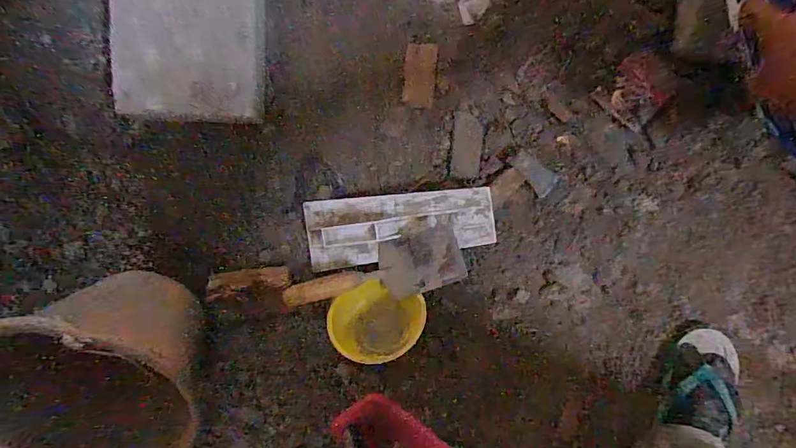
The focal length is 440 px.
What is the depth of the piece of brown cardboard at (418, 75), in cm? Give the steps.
Endpoints: (422, 43), (417, 108)
Physical span ~ 10.3 cm
Apparent span = sqrt((422 - 417)**2 + (108 - 43)**2) = 65 px
Depth = focal length * physical span / apparent span = 440 * 10.3 / 65 = 69.7 cm
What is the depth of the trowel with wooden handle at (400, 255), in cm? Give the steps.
Endpoints: (282, 294), (460, 248)
Physical span ~ 27.8 cm
Apparent span = sqrt((460 - 282)**2 + (294 - 248)**2) = 184 px
Depth = focal length * physical span / apparent span = 440 * 27.8 / 184 = 66.5 cm
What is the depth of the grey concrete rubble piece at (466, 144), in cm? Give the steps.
Endpoints: (469, 112), (464, 179)
Physical span ~ 10.7 cm
Apparent span = sqrt((469 - 464)**2 + (179 - 112)**2) = 67 px
Depth = focal length * physical span / apparent span = 440 * 10.7 / 67 = 70.3 cm
